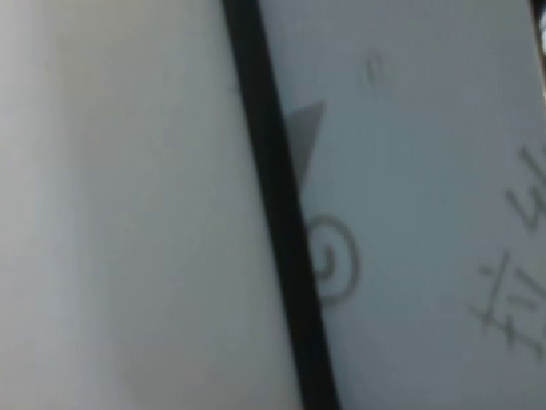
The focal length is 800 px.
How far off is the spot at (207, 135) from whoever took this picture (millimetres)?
76 millimetres
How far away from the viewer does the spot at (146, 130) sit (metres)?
0.072 metres
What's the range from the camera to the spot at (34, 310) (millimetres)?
61 millimetres
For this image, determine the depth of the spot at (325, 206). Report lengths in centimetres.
7.9 centimetres
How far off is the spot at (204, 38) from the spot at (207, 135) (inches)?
0.4 inches
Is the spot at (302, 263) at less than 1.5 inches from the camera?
No
